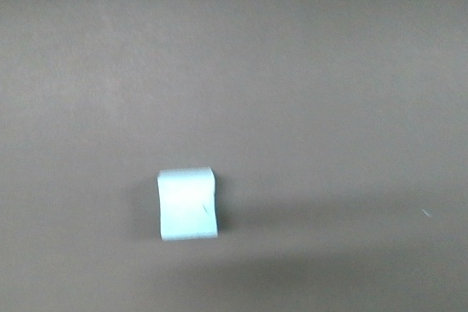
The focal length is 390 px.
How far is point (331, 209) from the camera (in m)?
0.444
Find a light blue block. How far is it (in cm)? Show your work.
Pixel: (186, 190)
Endpoints: (160, 205), (214, 202)
Apparent size = √((214 - 160)² + (205 - 202)²) = 54 px
True size ≈ 5.5 cm
Depth = focal length × true size / apparent size = 390 × 5.5 / 54 = 39.7 cm
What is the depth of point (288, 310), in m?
0.466
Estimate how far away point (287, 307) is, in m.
0.465
